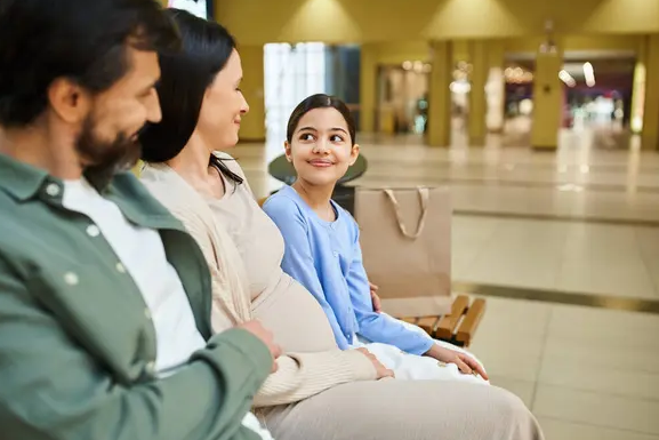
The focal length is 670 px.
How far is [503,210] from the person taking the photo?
7710 millimetres

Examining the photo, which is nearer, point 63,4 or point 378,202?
point 63,4

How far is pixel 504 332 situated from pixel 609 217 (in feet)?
13.7

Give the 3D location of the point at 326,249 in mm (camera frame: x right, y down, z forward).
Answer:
(-9, 77, 1748)

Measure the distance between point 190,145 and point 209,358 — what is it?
56 cm

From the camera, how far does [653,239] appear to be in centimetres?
611

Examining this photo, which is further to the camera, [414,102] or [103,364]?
[414,102]

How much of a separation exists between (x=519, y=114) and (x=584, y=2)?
30212 mm

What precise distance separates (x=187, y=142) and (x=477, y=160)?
1387cm

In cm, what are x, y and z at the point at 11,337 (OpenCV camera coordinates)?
(-35, 13, 75)

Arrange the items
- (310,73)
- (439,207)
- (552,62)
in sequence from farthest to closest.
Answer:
(310,73) > (552,62) > (439,207)

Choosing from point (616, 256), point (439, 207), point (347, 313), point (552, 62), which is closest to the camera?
point (347, 313)

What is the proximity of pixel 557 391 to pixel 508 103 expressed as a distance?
133 ft

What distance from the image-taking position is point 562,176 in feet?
37.1

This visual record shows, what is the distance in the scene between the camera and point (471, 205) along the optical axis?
321 inches

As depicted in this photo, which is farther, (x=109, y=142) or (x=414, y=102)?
(x=414, y=102)

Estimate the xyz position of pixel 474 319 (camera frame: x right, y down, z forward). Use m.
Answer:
(0.55, 0.37, 2.53)

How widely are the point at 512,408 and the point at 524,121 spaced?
4000 cm

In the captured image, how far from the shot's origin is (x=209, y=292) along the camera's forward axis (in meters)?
1.08

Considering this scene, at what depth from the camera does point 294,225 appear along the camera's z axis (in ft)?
5.51

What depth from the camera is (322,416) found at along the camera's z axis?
1292 mm

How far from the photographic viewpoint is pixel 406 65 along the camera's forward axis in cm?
2965

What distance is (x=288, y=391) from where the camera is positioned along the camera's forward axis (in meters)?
1.25
